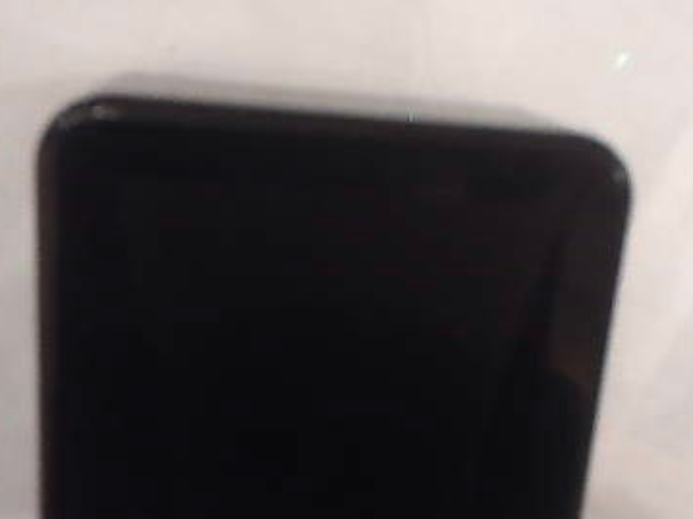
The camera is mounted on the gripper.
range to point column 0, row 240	0.088 metres
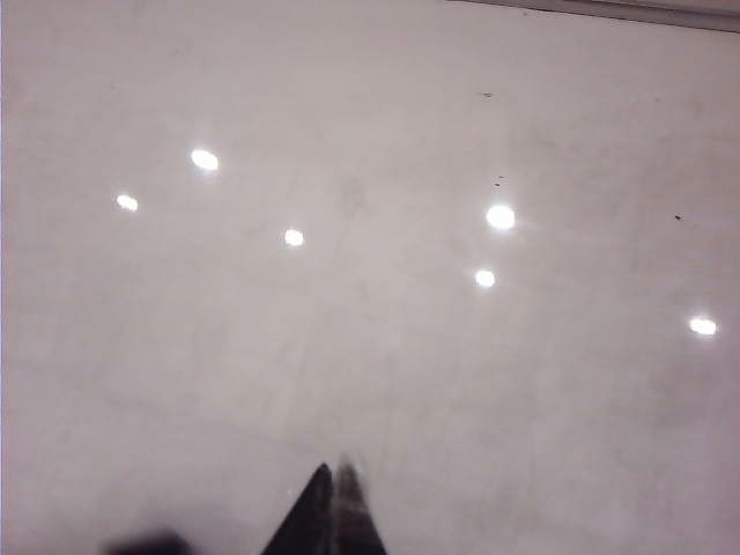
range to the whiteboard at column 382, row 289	0.397 metres
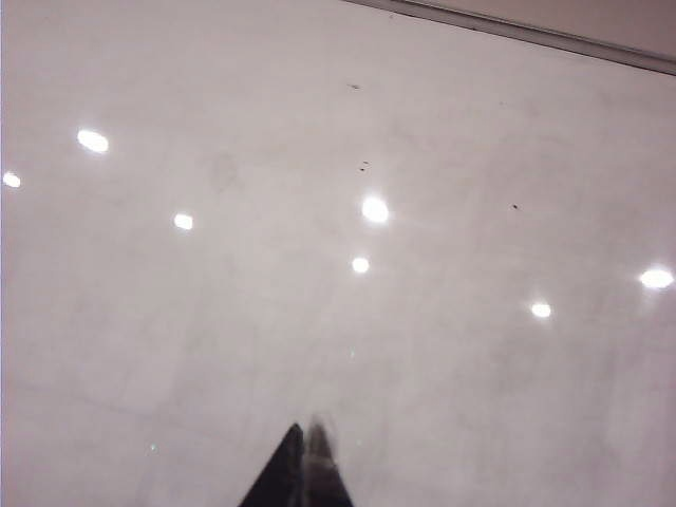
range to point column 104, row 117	0.394 metres
